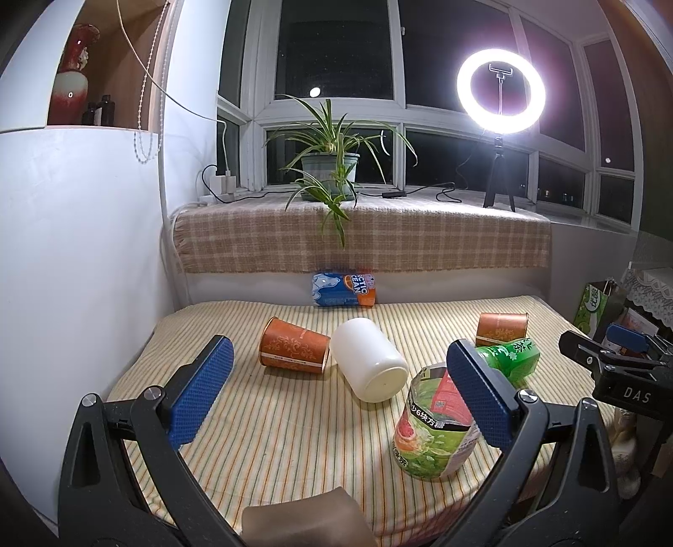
Given the green bottle at (x=509, y=358) and the blue packet at (x=343, y=290), return the one closer to the camera. Answer: The green bottle
How much is the distance from the blue packet at (x=343, y=290) to the green bottle at (x=509, y=358), in centimetres? Answer: 32.0 cm
Estimate how far from the lens the white cup at (x=369, y=365) is. In centimetres, please. Answer: 26.8 cm
What's the biggest dimension of the blue packet at (x=343, y=290), in centimetres? Answer: 12.2 cm
Edge to edge, how wide is the blue packet at (x=343, y=290), in centimetres? Answer: 6.5 cm
